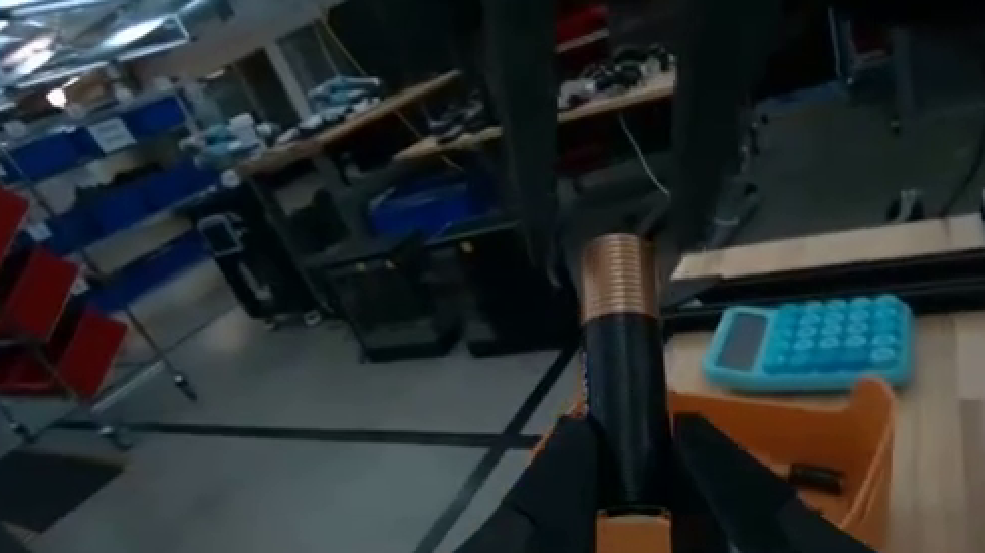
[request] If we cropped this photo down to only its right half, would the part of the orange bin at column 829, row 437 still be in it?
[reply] yes
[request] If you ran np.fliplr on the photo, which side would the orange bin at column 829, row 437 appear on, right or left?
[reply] left
